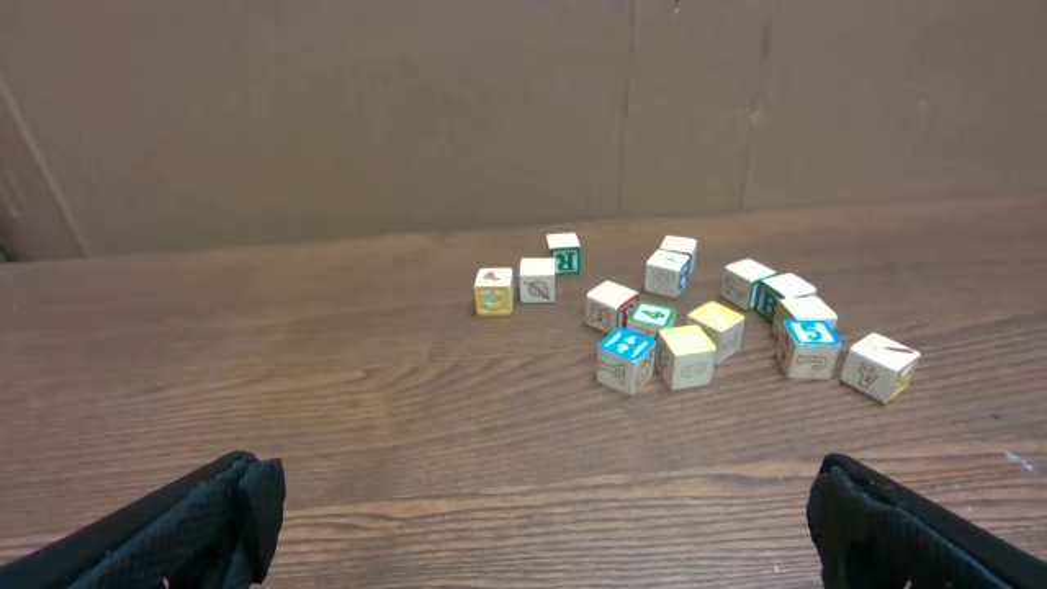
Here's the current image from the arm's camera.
Looking at the picture, what's the actual width of the numbered block at column 684, row 344 (mm)?
36 mm.
Report the depth value at the pale cube at column 714, row 318. (in mm)
387 mm.
